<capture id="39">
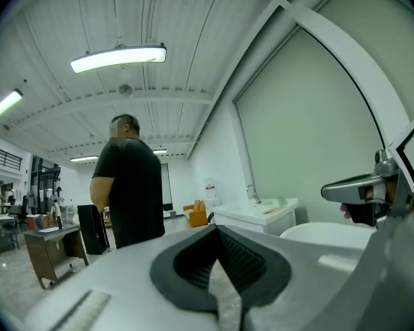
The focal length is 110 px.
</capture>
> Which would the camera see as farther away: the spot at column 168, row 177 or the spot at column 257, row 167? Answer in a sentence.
Between the spot at column 168, row 177 and the spot at column 257, row 167, the greater distance from the camera belongs to the spot at column 168, row 177.
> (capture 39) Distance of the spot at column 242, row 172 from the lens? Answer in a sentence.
In camera coordinates, the spot at column 242, row 172 has a depth of 1.63 m.
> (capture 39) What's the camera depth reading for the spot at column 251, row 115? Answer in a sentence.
In camera coordinates, the spot at column 251, row 115 has a depth of 1.53 m.
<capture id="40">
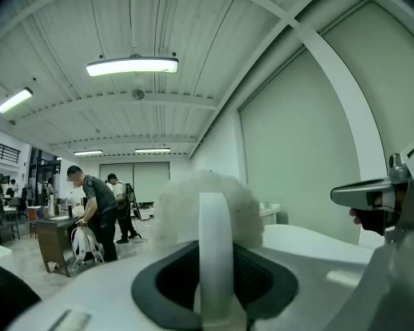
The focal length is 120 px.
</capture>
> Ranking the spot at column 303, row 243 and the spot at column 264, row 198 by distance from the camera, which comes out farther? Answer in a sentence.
Out of the spot at column 303, row 243 and the spot at column 264, row 198, the one further from the camera is the spot at column 264, row 198.
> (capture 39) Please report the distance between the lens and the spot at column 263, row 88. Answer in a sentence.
Measured from the camera, the spot at column 263, row 88 is 1.24 m away.
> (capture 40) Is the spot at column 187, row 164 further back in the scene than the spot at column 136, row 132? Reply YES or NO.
YES
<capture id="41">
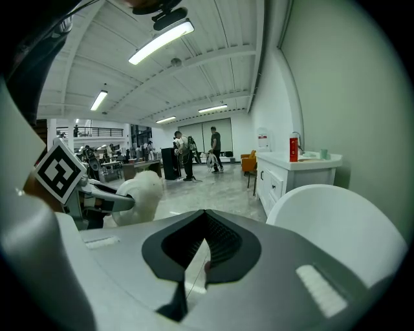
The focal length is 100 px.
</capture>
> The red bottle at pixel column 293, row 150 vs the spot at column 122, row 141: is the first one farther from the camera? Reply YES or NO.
NO
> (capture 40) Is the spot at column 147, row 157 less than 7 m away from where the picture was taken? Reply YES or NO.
YES
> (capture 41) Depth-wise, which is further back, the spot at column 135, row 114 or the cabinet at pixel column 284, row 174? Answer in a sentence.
Of the pair the spot at column 135, row 114 and the cabinet at pixel column 284, row 174, the one farther out is the spot at column 135, row 114.
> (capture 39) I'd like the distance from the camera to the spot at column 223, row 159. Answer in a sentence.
The spot at column 223, row 159 has a depth from the camera of 2.15 m.
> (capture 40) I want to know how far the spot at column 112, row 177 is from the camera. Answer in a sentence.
The spot at column 112, row 177 lies at roughly 2.05 m from the camera.
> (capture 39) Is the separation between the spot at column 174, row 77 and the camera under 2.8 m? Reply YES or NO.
YES
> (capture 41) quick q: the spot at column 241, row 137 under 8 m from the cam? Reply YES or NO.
YES
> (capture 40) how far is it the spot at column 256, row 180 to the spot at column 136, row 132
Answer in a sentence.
A straight line from the spot at column 256, row 180 to the spot at column 136, row 132 would be 3.40 m long.
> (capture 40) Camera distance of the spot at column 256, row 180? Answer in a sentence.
Measured from the camera, the spot at column 256, row 180 is 1.72 m away.
